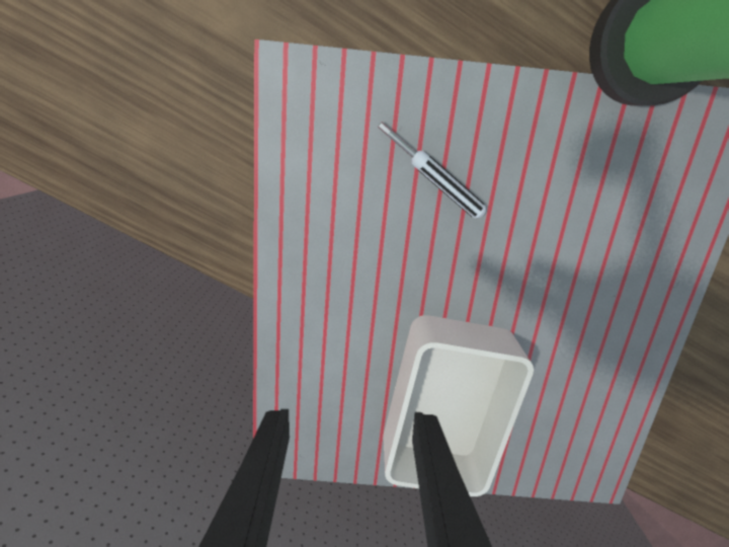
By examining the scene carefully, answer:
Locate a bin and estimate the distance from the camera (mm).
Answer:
(457, 397), 442 mm

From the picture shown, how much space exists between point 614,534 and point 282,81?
1.228m

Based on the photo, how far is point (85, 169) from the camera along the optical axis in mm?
368

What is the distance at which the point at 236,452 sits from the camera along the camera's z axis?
0.663m

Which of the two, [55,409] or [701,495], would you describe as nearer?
[701,495]

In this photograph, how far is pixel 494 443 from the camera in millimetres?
415

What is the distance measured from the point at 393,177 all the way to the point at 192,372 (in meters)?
0.567

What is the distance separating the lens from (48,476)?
49.8 cm

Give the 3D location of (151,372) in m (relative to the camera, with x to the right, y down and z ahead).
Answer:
(-0.348, 0.161, 0.709)

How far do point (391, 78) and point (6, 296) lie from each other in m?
0.706

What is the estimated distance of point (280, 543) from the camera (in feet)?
1.892

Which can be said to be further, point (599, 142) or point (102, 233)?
point (102, 233)

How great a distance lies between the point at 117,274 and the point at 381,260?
709 millimetres

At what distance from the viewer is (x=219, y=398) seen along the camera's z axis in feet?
2.421

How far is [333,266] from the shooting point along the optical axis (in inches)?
15.60

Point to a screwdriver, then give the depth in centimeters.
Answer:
(439, 176), 35.3 centimeters

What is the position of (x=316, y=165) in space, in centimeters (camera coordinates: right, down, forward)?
(-4.0, -9.1, 36.4)

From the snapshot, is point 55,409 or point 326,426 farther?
point 55,409

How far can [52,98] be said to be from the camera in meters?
0.348
